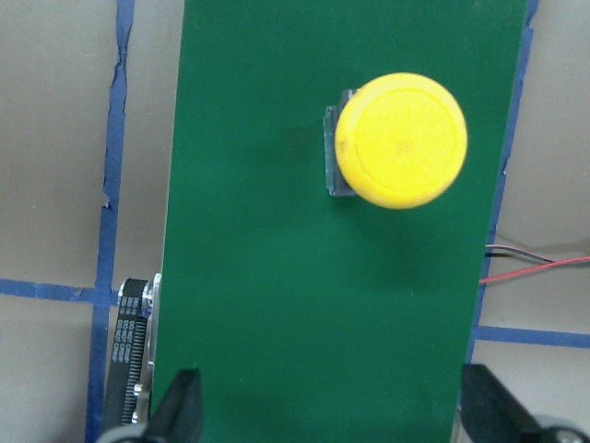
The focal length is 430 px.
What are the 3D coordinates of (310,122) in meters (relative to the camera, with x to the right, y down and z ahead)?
(0.006, -0.044, 0.190)

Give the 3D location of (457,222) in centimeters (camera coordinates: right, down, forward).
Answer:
(7.5, 0.1, 20.0)

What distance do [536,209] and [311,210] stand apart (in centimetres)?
16.9

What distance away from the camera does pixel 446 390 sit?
0.686ft

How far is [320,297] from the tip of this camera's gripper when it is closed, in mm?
46

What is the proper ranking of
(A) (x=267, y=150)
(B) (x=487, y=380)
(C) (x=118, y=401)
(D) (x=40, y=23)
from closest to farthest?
(B) (x=487, y=380) → (A) (x=267, y=150) → (C) (x=118, y=401) → (D) (x=40, y=23)

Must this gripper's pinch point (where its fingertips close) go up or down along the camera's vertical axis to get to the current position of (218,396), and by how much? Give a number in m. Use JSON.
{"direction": "down", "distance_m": 0.025}

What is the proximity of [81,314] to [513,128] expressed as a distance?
29.4cm

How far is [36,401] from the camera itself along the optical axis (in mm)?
273

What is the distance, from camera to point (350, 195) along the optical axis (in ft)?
0.635

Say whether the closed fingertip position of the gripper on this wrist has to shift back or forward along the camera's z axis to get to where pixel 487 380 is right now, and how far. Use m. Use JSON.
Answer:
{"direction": "back", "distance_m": 0.030}

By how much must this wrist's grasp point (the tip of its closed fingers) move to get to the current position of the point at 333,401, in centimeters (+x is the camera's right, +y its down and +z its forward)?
(0.6, 2.9, 4.7)

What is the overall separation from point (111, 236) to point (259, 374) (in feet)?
0.422

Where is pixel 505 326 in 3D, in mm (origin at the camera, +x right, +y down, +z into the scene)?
(139, 70, 285)

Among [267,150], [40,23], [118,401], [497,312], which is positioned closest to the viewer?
[267,150]

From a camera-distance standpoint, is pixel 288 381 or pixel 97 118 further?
pixel 97 118

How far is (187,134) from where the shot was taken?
0.610 feet

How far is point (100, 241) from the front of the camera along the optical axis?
26.2cm

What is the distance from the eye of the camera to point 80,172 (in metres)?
0.256

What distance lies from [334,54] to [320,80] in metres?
0.012

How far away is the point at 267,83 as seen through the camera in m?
0.186

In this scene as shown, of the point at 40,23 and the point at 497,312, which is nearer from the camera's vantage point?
the point at 40,23

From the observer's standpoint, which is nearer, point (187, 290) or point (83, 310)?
point (187, 290)

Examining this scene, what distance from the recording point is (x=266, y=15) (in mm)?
182

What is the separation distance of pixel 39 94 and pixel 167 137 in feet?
0.251

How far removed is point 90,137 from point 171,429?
0.196 m

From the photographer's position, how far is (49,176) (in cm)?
25.5
